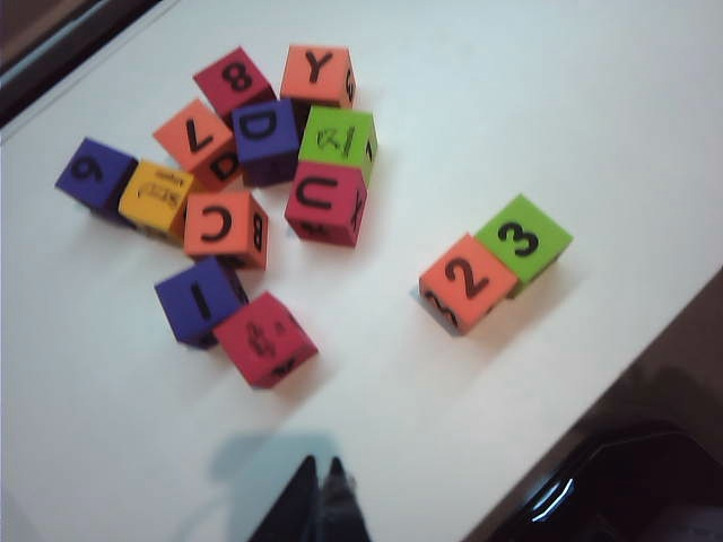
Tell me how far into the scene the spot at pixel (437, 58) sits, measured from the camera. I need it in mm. 475 mm.
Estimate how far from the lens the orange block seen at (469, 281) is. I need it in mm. 363 mm.
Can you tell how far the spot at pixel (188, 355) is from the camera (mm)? 422 mm.
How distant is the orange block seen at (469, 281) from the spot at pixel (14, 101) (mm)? 490 mm.
